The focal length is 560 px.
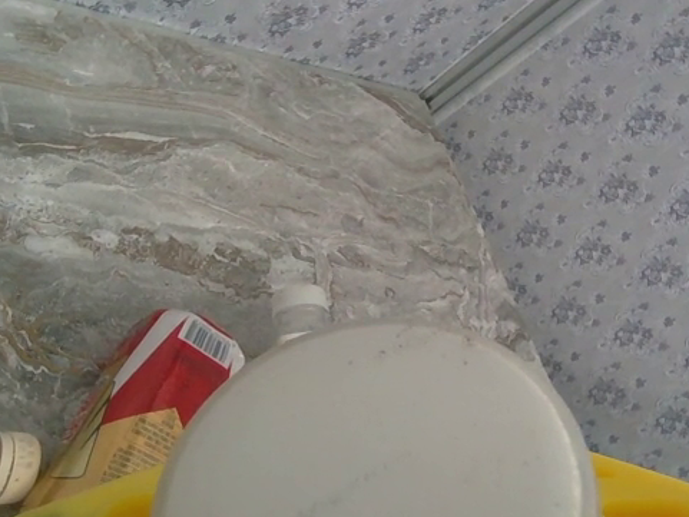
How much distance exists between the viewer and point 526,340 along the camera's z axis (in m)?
0.687

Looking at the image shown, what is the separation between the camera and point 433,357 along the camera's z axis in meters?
0.064

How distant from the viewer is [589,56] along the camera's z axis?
2.254 ft

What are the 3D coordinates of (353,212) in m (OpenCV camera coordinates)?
(0.009, -0.046, 0.570)

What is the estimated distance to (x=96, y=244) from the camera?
38.0 centimetres

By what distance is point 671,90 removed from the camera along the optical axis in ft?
2.055

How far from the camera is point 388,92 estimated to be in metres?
0.736

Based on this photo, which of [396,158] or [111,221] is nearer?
[111,221]

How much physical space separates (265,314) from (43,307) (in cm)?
15.4

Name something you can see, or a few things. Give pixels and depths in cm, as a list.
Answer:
- white cap (302, 295): 40.3 cm
- red-labelled bottle (165, 378): 30.0 cm
- white bottle (374, 474): 5.5 cm

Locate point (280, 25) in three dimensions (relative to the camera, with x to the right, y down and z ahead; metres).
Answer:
(-0.066, -0.240, 0.584)

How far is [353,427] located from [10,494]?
10.91 inches

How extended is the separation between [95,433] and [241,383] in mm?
245

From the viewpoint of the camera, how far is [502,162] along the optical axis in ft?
2.572

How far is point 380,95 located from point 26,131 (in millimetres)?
433

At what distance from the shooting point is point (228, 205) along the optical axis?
0.467m

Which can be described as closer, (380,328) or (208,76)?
(380,328)

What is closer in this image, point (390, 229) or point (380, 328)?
point (380, 328)
